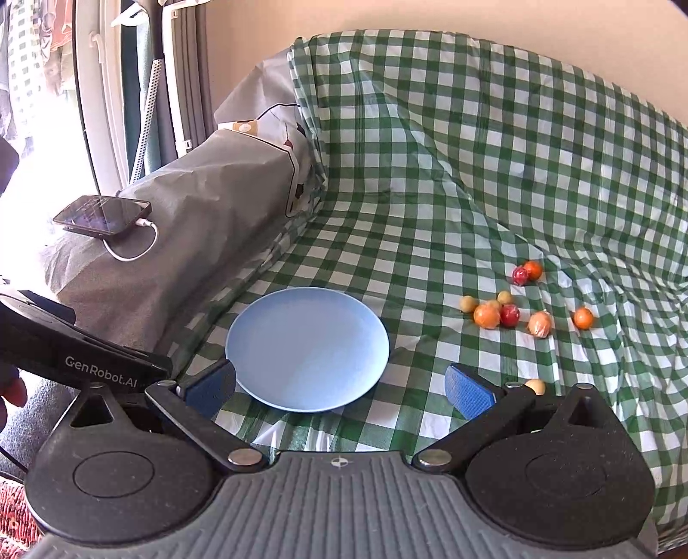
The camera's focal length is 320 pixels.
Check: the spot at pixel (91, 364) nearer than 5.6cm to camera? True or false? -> false
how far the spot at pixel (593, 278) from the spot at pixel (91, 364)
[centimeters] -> approximately 73.8cm
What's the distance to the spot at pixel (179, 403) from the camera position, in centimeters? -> approximately 7.6cm
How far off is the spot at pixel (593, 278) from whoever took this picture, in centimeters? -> approximately 50.2cm
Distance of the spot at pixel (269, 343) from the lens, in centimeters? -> approximately 39.9cm
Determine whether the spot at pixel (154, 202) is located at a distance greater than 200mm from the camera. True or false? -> true
